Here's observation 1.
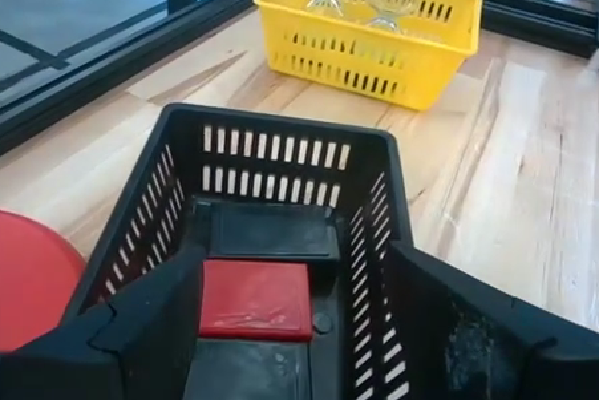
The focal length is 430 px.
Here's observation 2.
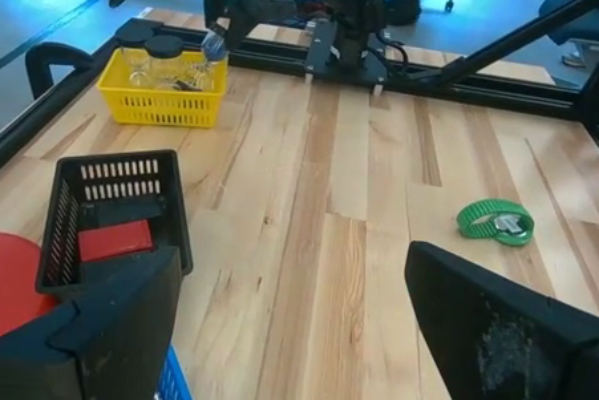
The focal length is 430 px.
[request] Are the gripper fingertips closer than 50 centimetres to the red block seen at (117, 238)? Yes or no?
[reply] Yes
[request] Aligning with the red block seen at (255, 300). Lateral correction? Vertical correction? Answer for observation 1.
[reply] Move the gripper 1.2 centimetres to the left and 5.0 centimetres down.
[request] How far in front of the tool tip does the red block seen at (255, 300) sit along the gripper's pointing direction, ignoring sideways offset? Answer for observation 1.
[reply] About 5.5 centimetres along the axis.
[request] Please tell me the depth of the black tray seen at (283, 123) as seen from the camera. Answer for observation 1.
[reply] 20.9 centimetres, roughly.
